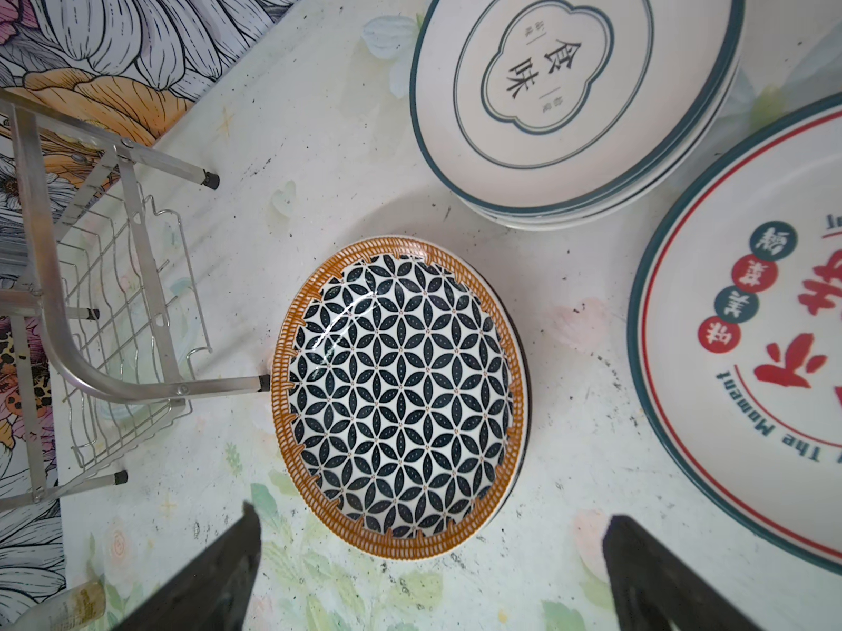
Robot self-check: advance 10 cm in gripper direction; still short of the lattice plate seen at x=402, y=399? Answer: Yes
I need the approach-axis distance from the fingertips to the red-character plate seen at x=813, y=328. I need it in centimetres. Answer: About 9 cm
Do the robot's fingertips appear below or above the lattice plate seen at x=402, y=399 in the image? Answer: Below
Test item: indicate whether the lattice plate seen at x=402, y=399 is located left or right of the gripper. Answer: Left
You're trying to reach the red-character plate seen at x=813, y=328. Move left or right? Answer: Right
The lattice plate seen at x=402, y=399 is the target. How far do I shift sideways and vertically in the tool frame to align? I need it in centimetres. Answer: Left 2 cm, down 8 cm
